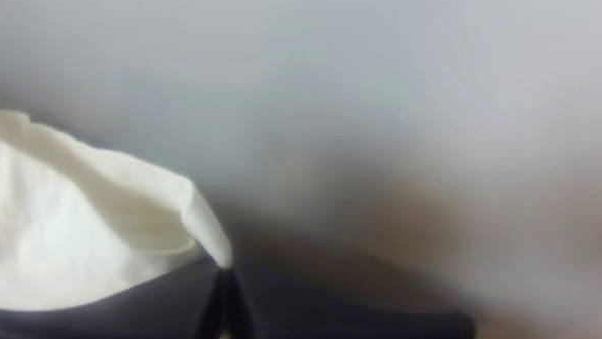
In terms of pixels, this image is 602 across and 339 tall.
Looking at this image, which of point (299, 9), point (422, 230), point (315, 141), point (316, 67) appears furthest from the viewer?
point (422, 230)

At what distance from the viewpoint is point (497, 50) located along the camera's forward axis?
0.176 metres

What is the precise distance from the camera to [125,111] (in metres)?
0.261

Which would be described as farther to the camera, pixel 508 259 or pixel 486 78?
pixel 508 259

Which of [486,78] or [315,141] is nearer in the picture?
[486,78]

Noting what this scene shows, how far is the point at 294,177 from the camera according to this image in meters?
0.282

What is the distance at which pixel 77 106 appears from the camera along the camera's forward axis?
0.265 m

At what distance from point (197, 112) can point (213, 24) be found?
75mm

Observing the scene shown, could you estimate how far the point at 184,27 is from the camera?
20.0 cm

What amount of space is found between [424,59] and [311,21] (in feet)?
0.226

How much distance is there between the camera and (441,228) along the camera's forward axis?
0.964 feet

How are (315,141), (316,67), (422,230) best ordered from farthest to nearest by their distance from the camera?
(422,230) → (315,141) → (316,67)

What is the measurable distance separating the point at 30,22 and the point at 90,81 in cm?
7.8

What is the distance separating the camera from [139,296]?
60mm

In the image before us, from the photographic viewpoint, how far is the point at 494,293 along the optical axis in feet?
1.180

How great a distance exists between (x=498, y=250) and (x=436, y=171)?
0.133 meters

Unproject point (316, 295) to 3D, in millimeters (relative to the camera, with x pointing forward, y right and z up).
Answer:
(65, 4, -24)

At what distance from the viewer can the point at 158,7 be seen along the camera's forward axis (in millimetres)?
191

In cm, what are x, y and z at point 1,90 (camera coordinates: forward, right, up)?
(26.6, -30.9, 8.7)

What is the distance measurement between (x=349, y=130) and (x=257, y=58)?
0.079 m

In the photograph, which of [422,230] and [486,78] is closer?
[486,78]

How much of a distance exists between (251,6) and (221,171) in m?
0.148

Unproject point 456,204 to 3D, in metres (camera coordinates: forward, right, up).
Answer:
(0.270, 0.129, -0.028)
